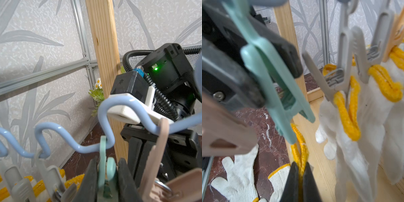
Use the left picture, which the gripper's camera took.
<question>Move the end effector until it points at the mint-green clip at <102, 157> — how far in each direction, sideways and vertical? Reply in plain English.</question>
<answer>The offset is 0.4 cm to the left and 2.0 cm up.</answer>
